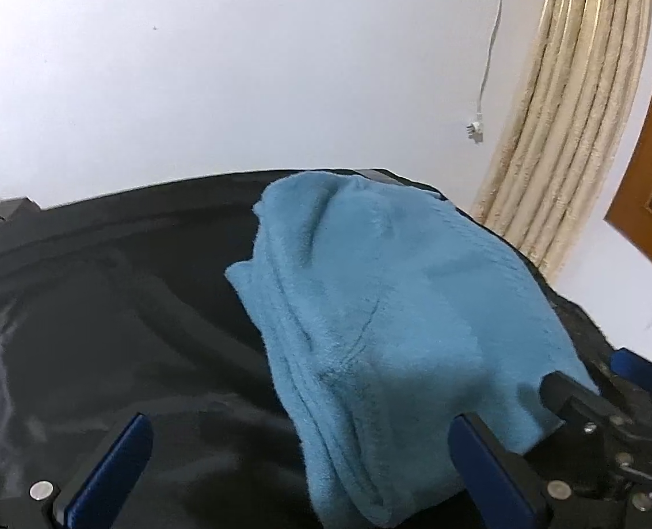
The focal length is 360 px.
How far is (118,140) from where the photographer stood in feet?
2.323

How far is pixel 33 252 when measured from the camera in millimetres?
240

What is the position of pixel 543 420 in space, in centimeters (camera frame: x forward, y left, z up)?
(16.1, -12.9, -8.4)

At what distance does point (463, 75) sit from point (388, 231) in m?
0.873

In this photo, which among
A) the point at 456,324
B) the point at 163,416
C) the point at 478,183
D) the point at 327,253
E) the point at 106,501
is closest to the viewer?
the point at 106,501

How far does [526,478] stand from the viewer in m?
0.062

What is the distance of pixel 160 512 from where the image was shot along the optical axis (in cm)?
11.8

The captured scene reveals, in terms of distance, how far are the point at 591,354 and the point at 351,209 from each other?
295 mm

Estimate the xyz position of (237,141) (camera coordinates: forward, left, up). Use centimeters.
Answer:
(81.7, 21.1, 31.0)

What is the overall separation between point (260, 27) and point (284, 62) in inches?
4.18

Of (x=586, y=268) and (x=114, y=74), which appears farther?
(x=586, y=268)

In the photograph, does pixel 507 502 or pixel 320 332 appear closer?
pixel 507 502

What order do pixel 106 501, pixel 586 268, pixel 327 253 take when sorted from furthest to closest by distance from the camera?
pixel 586 268
pixel 327 253
pixel 106 501

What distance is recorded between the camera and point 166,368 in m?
0.187

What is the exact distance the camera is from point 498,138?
1.005 metres

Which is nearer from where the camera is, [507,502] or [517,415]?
[507,502]

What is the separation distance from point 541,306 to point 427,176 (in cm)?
89.0

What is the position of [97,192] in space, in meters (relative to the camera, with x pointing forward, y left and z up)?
(0.757, 0.577, 0.205)

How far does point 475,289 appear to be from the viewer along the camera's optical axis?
22.1 cm

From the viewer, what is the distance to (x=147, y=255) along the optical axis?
0.269 meters

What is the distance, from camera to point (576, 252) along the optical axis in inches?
34.85

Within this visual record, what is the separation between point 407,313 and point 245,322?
108mm

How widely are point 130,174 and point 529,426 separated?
0.912 m
